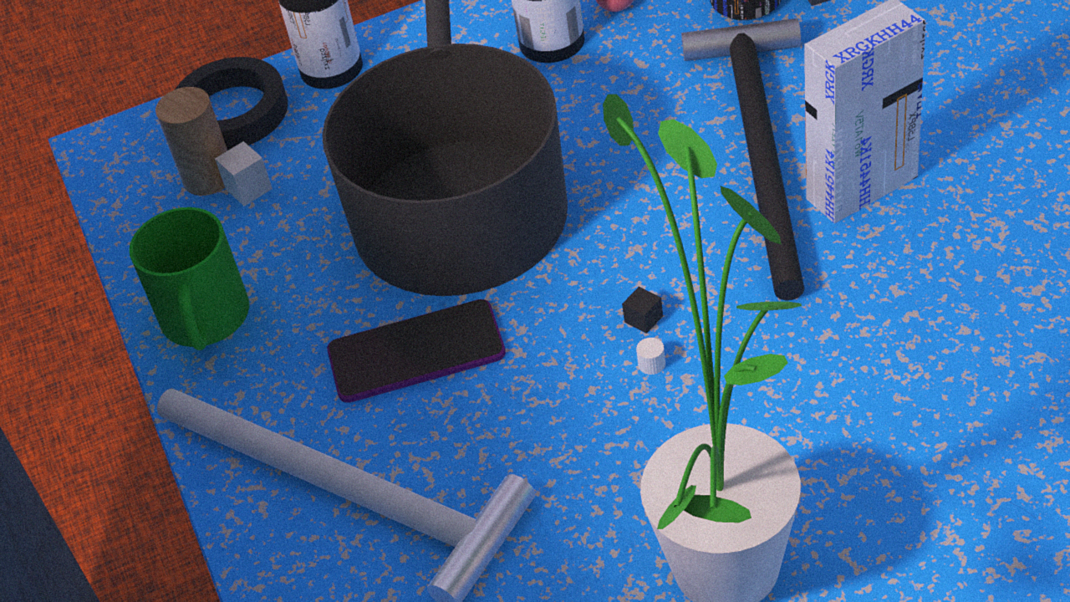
Checking: how far is the box at (863, 109) from the phone at (415, 350)?
[A] 0.42 m [B] 0.66 m
[A] 0.42 m

the depth at the surface at (627, 400)?
[A] 1.37 m [B] 2.08 m
[A] 1.37 m

Which one is deeper in the image, the surface at (833, 521) or the pot at (446, 150)?
[A] the pot at (446, 150) [B] the surface at (833, 521)
[A] the pot at (446, 150)

camera to the cube at (642, 309) distance pls
[A] 0.66 m [B] 0.31 m [C] 1.41 m
[C] 1.41 m

The box at (863, 109) — depth?
[A] 0.80 m [B] 1.40 m [C] 2.46 m
[B] 1.40 m

From the camera, how far is the phone at (415, 350)?
[A] 1.43 m [B] 2.77 m [C] 5.37 m
[A] 1.43 m

